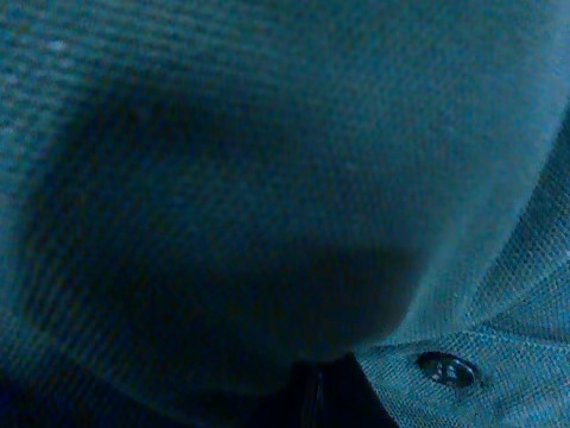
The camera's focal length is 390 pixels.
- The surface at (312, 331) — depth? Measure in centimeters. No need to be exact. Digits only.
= 8
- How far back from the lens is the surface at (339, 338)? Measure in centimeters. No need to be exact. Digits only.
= 8
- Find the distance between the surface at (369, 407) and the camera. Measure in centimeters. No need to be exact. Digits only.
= 6
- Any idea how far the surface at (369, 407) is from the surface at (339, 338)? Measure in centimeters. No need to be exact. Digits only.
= 2
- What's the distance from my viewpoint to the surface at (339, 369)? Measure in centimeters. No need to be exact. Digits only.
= 7
